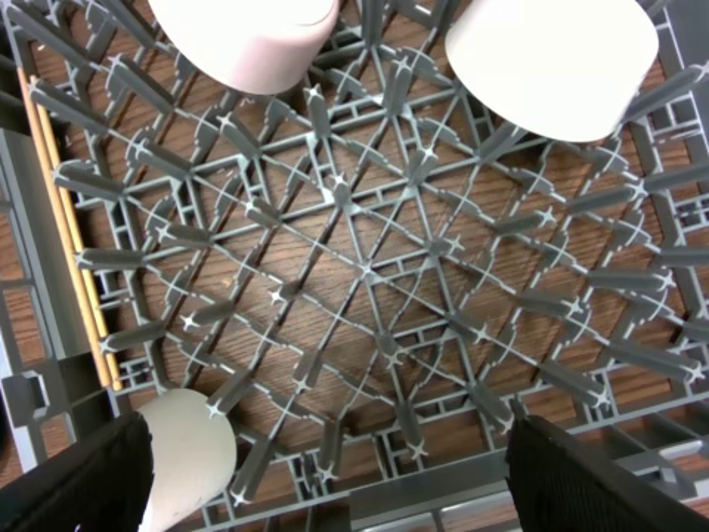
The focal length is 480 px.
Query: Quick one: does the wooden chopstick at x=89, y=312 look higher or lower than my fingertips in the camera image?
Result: higher
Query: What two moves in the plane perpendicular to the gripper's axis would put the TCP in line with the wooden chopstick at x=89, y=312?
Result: left by 174 mm, down by 103 mm
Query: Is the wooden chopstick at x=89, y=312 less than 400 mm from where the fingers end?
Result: yep
